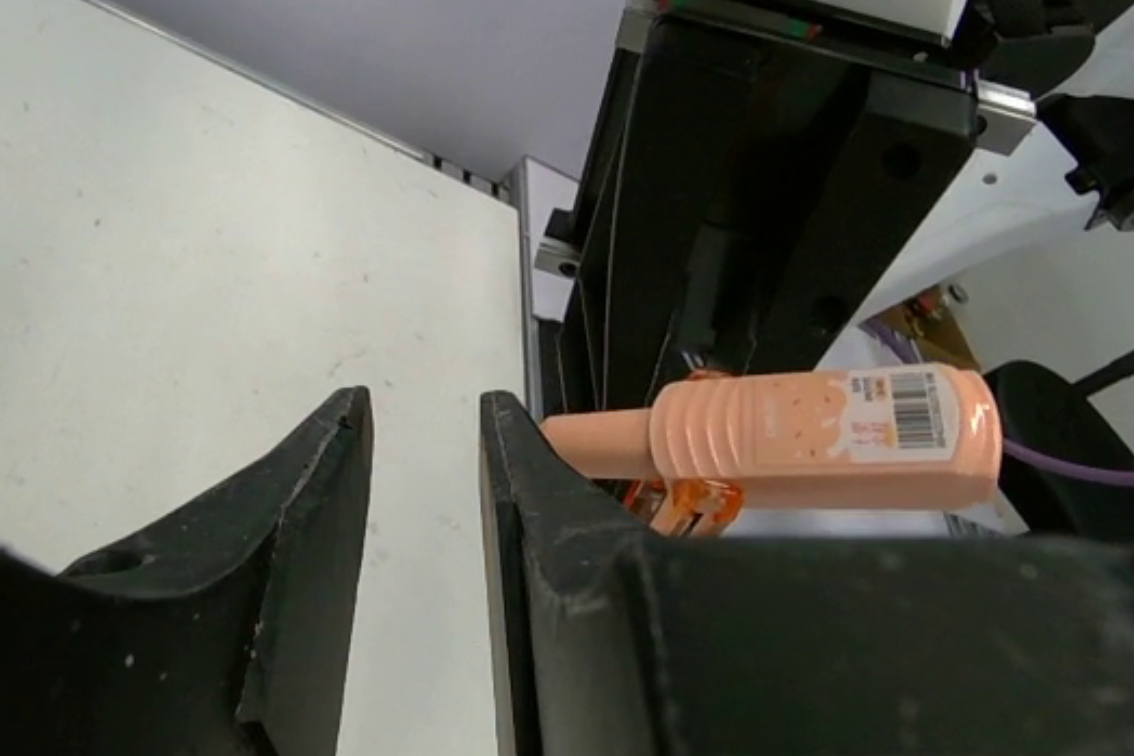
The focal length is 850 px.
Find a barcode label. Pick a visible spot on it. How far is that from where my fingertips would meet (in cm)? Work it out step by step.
Where the fingertips would meet: at (422, 409), depth ≈ 14.9 cm
Barcode label: at (918, 425), depth ≈ 12.2 cm
Forward = object depth - fingertip depth = 12.2 - 14.9 = -2.7 cm
Right of the fingertips ≈ 7.3 cm
Down from the fingertips ≈ 0.0 cm
Distance = √(forward² + right² + down²) = √((-2.7)² + 7.3² + 0.0²) = 7.8 cm
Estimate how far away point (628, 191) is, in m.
0.170
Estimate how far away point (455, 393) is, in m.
0.564
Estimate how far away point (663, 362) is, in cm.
18.3
